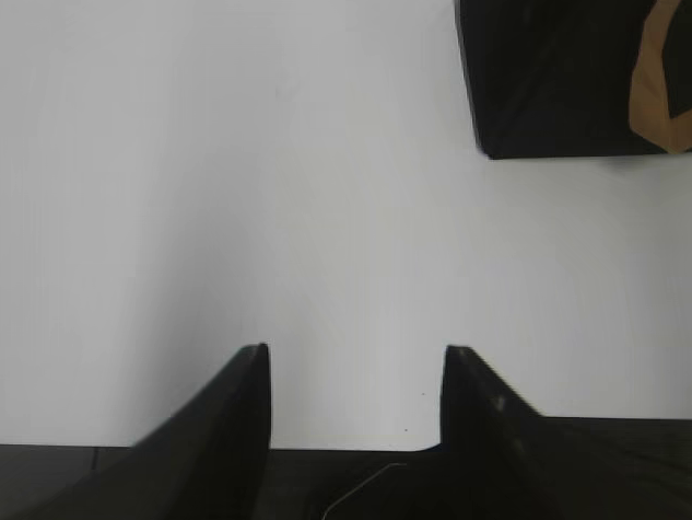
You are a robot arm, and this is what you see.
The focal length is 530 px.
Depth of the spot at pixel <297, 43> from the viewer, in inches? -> Somewhere near 17 inches.
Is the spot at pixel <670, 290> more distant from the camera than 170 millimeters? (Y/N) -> Y
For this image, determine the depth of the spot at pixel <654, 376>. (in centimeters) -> I'd say 38 centimeters.
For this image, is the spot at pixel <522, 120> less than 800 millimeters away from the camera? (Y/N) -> Y
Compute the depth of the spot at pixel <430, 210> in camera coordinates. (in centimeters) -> Depth: 40 centimeters.
